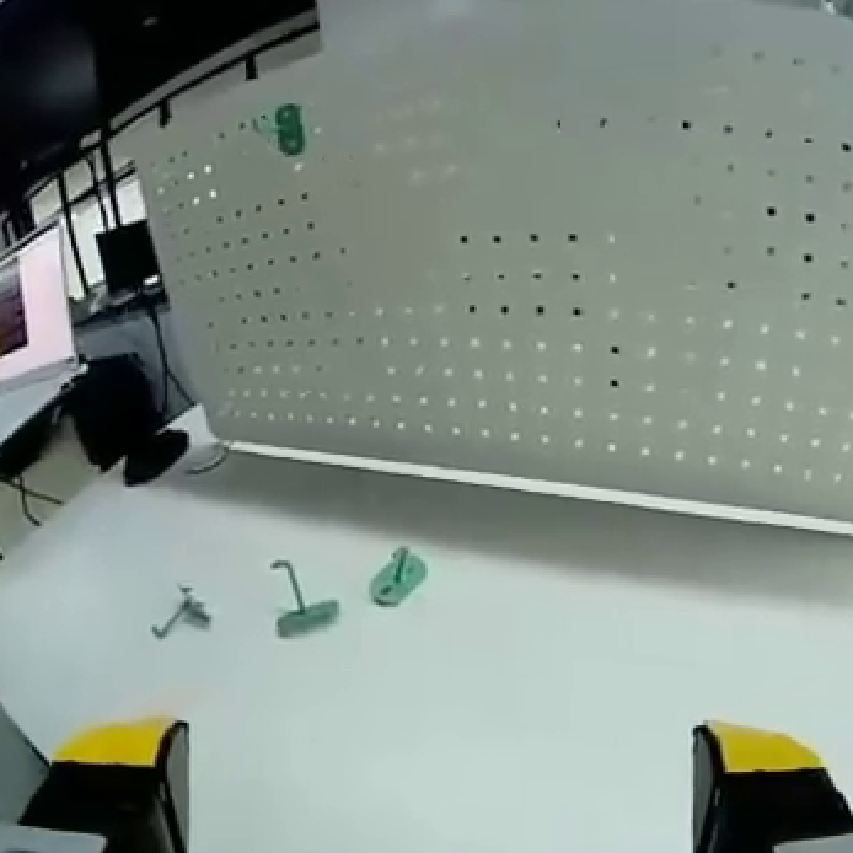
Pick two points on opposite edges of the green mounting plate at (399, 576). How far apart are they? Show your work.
Real span ~ 4.4 cm
Edge pixels: (378, 604), (416, 556)
Span in pixels = sqrt((416 - 378)**2 + (604 - 556)**2) = 61 px
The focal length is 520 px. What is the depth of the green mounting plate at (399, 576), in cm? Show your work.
Distance from the camera = focal length * real span / span in pixels = 520 * 4.4 / 61 = 37.5 cm
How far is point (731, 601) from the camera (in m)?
0.29
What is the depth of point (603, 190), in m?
0.27
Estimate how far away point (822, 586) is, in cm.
28.4
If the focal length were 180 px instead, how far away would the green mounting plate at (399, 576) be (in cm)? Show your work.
Distance from the camera = focal length * real span / span in pixels = 180 * 4.4 / 61 = 13.0 cm
